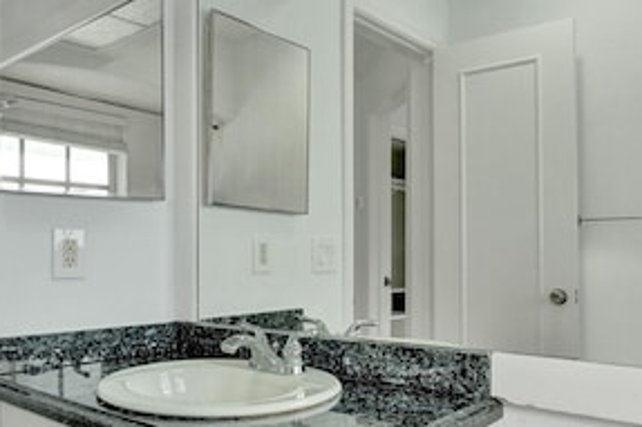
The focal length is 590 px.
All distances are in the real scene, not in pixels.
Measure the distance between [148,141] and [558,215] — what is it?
111 cm

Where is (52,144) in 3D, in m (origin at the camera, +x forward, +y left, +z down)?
(1.48, 0.65, -0.16)

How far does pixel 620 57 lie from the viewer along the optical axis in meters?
1.00

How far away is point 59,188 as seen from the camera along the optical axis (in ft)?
4.87

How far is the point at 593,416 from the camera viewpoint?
950 millimetres

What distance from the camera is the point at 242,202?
1.67 meters

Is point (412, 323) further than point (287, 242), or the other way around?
point (287, 242)

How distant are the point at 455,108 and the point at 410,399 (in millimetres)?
584

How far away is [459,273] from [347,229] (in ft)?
1.08

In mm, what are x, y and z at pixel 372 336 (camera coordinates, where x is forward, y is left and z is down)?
(1302, -118, 283)

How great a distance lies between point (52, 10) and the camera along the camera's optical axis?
1514 mm

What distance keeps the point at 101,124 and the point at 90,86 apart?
0.32 feet

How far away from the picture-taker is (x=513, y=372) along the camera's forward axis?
3.41ft

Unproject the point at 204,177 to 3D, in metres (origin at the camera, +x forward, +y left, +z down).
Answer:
(1.71, 0.33, -0.09)

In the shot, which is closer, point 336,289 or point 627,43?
point 627,43

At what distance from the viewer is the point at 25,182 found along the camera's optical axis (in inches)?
56.4

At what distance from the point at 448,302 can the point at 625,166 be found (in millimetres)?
414

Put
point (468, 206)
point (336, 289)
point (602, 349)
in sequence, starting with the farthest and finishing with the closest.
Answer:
point (336, 289) > point (468, 206) > point (602, 349)

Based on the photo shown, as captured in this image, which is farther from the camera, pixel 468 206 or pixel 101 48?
pixel 101 48

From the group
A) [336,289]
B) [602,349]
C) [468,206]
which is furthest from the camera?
[336,289]

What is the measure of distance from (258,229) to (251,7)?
1.99 ft

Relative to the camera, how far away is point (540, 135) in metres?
1.10

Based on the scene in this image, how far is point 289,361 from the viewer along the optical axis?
1.28m
